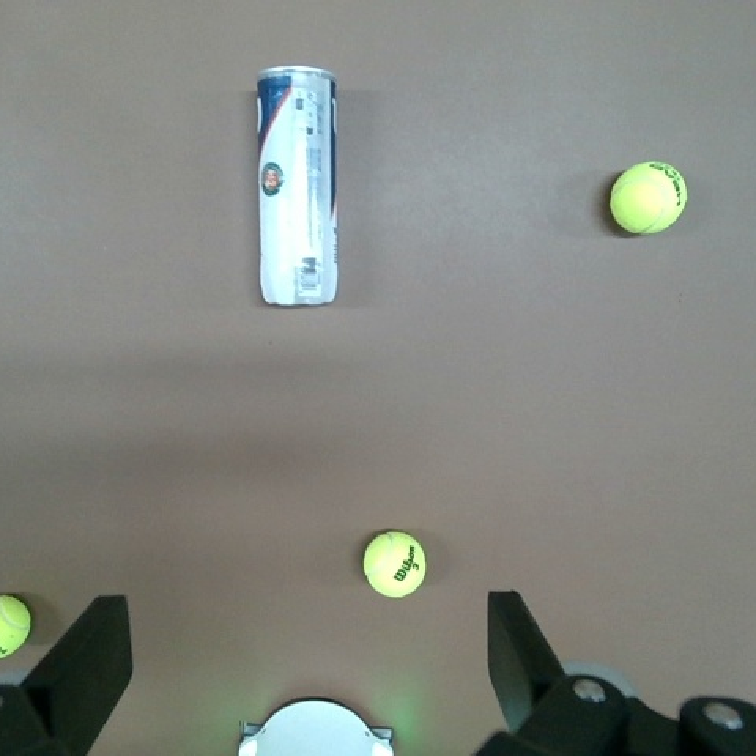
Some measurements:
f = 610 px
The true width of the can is 7.0 cm.
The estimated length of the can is 20.9 cm.
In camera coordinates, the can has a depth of 56.3 cm.
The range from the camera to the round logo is 55.8 cm.
